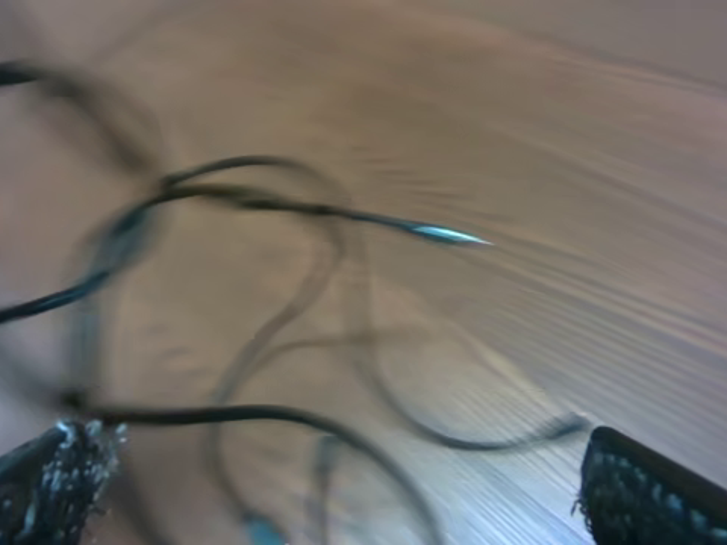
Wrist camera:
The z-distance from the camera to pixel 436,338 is 16 in.
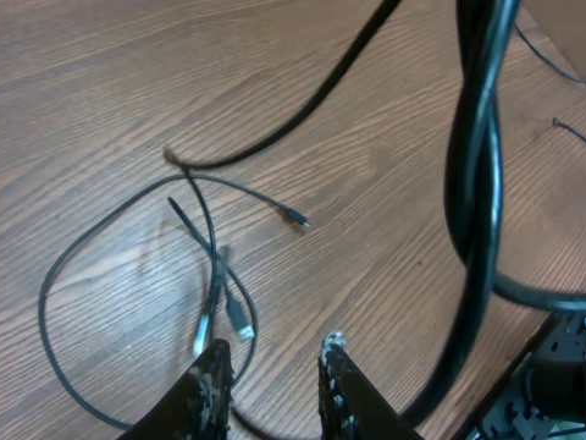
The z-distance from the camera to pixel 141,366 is 14 in.
